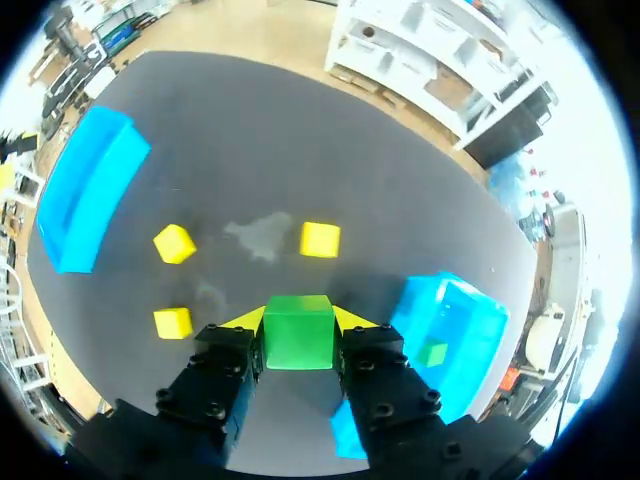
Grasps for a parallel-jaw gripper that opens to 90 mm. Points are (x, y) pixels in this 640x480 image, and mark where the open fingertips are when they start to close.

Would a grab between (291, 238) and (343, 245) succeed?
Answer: Yes

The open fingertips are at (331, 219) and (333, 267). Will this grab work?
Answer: Yes

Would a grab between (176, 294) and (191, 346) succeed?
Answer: Yes

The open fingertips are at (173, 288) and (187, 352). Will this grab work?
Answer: Yes

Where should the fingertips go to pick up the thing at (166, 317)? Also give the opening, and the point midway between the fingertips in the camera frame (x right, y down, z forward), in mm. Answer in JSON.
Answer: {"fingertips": [[174, 298], [184, 342]], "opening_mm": 53, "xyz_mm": [-146, 100, 194]}

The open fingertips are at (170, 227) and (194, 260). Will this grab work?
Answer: Yes

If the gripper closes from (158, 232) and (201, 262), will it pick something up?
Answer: Yes

